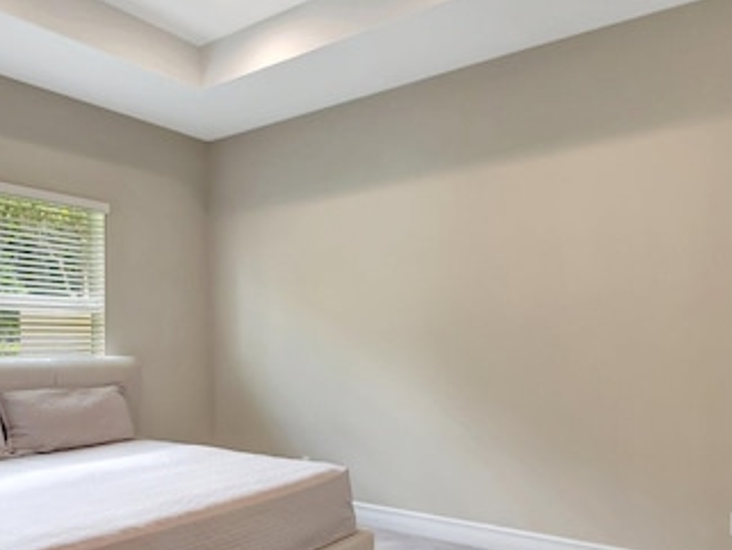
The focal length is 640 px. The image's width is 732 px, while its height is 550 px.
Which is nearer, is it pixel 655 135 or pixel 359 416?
pixel 655 135

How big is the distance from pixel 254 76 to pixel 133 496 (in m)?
2.60

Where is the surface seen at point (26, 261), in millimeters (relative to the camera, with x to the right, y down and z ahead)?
(-2198, -80, 4020)

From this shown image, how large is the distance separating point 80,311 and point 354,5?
8.67 feet

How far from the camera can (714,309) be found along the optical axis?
10.4 ft

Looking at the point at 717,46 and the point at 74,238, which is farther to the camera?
the point at 74,238

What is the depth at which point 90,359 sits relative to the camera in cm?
413

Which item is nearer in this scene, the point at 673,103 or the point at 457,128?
the point at 673,103

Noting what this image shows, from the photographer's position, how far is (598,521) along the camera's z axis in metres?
3.36

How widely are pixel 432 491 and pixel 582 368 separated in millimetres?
1203

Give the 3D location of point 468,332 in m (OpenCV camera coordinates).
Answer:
(0.60, 0.36, 3.88)

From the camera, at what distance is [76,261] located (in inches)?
170

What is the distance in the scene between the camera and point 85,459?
326cm

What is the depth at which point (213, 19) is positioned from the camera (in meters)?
3.89

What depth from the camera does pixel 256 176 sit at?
16.3 feet

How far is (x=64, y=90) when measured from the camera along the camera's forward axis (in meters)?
4.18

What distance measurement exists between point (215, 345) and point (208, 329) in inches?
5.8

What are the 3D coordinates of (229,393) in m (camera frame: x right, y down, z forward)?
(-1.11, 0.96, 5.00)

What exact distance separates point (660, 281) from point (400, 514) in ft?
6.79

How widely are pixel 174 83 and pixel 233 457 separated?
2.34 metres

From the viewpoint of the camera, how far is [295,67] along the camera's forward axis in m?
3.90
